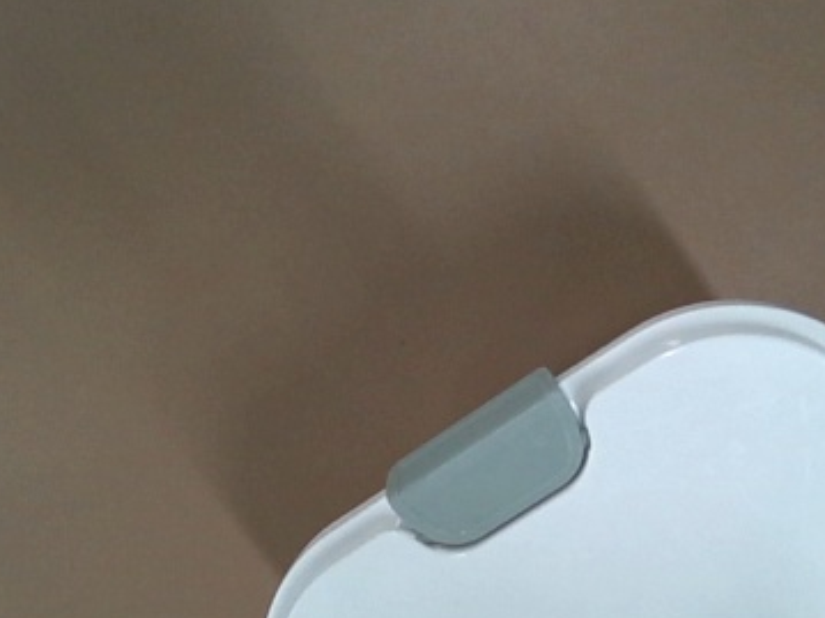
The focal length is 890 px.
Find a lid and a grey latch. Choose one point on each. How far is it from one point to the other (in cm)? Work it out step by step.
Lid: at (761, 529), depth ~ 27.9 cm
Grey latch: at (518, 449), depth ~ 27.2 cm
Difference across the image ~ 8.1 cm
Depth difference = 27.9 - 27.2 = 0.7 cm
Total distance = sqrt(difference across the image**2 + depth difference**2) = sqrt(8.1**2 + 0.7**2) = 8.1 cm
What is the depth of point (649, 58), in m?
0.399
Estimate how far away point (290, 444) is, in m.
0.445
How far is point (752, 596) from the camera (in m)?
0.284
